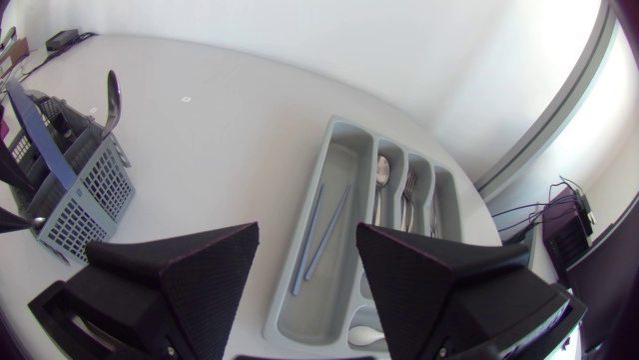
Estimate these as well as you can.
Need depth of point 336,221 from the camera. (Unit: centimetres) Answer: approx. 33.1 cm
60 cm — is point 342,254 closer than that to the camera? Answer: yes
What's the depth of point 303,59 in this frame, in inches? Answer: approx. 23.2 in
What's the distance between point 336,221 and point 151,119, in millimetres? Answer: approx. 379 mm
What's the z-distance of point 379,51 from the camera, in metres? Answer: approx. 0.531 m
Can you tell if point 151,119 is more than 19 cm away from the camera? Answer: yes
